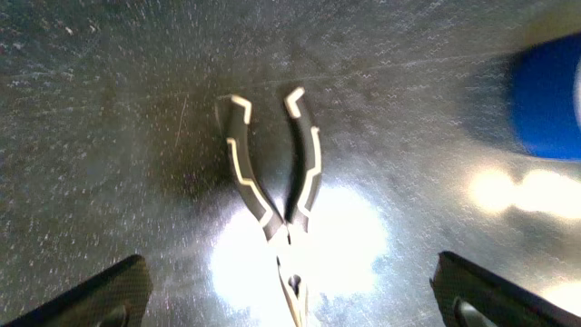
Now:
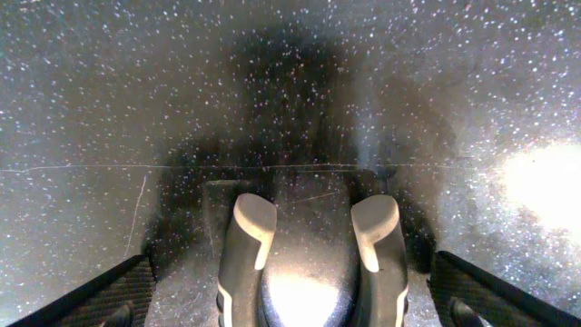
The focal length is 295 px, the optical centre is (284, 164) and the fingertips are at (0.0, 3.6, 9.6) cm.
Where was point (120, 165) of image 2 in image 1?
[173, 93]
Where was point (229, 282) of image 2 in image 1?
[233, 133]
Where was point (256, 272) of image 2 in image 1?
[245, 128]
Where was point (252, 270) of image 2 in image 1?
[243, 126]
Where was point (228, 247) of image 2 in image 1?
[230, 119]
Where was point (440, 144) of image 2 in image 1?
[317, 68]
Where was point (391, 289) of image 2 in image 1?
[307, 124]
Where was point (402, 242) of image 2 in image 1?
[308, 107]
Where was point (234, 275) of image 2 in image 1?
[235, 129]
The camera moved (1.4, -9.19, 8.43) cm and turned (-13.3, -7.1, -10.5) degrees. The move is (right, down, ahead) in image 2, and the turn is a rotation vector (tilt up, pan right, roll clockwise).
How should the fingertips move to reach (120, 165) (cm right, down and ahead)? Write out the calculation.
Same point in image 1: (173, 93)
Lens distortion: small
Without the rotation = (173, 93) rotated by (13.3, 7.1, 10.5) degrees = (227, 2)
Shift in y = 2 − 165 = -163 px
Pixels from centre = 2 − 164 = -162 px
Depth = (focal length × move down − pixels from centre × move ahead) / shift = (295 × (-9.19) − (-162) × 8.43) / (-163) = (-2711.05 − (-1365.66)) / (-163) = -1345.39 / (-163) = 8.3 cm
Right of the camera = (x − centre x) × depth / focal length = (120 − 284) × 8.3 / 295 = -4.6 cm
Down from the camera = (y − centre y) × depth / focal length = (165 − 164) × 8.3 / 295 = 0.0 cm
From the fingertips = (right, down, depth) − fingertips = (-4.6, 0.0, 8.3) − (0.0, 3.6, 9.6) = (-4.6, -3.6, -1.3) cm
Between the fingers? no
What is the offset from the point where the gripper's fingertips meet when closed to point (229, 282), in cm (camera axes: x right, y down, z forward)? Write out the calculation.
Same point in image 1: (233, 133)
Lens distortion: small
Without the rotation = (233, 133) rotated by (13.3, 7.1, 10.5) degrees = (281, 56)
Shift in y = 56 − 282 = -226 px
Pixels from centre = 56 − 164 = -108 px
Depth = (focal length × move down − pixels from centre × move ahead) / shift = (295 × (-9.19) − (-108) × 8.43) / (-226) = (-2711.05 − (-910.44)) / (-226) = -1800.61 / (-226) = 8.0 cm
Right of the camera = (x − centre x) × depth / focal length = (229 − 284) × 8.0 / 295 = -1.5 cm
Down from the camera = (y − centre y) × depth / focal length = (282 − 164) × 8.0 / 295 = 3.2 cm
From the fingertips = (right, down, depth) − fingertips = (-1.5, 3.2, 8.0) − (0.0, 3.6, 9.6) = (-1.5, -0.4, -1.6) cm
Between the fingers? maybe
